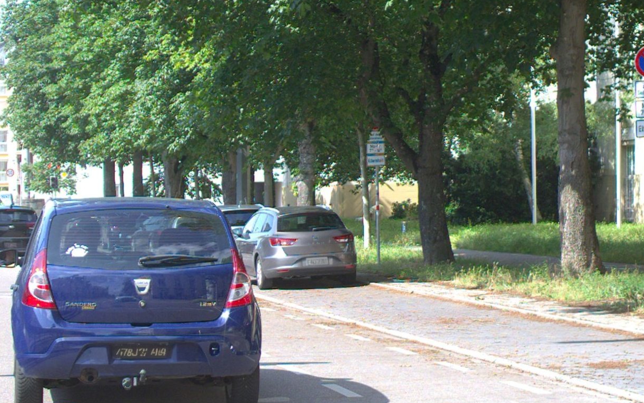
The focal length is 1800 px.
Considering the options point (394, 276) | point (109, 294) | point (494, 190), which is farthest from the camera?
point (494, 190)

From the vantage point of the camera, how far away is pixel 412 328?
21.5 metres

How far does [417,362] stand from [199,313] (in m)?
5.61

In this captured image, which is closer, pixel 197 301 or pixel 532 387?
pixel 197 301

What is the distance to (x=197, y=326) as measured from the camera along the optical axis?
11649 mm

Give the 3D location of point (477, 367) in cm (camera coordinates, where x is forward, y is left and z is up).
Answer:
(1636, -141, -150)

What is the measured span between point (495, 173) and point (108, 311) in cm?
6131

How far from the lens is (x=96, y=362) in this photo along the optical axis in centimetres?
1160

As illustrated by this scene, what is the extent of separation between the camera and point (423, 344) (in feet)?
63.8

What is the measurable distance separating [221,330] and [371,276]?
2215 cm

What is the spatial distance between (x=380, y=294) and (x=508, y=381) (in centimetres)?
1337

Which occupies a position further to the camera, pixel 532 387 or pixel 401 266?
pixel 401 266

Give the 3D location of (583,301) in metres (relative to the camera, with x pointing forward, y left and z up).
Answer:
(24.77, -3.59, -1.36)

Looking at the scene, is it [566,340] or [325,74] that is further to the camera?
[325,74]

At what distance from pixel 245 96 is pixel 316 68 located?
1.54 metres

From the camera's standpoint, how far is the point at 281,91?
34948 mm

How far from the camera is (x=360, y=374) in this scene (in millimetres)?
15707

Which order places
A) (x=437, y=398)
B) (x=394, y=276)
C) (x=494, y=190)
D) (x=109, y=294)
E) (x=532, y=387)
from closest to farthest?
(x=109, y=294) → (x=437, y=398) → (x=532, y=387) → (x=394, y=276) → (x=494, y=190)

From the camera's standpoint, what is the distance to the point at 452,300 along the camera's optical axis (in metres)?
26.5

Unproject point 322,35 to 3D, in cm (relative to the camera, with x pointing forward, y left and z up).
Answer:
(3283, 0, 300)

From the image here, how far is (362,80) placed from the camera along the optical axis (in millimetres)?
36266

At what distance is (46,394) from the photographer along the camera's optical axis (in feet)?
38.7

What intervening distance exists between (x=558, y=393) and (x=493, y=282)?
14.6 m
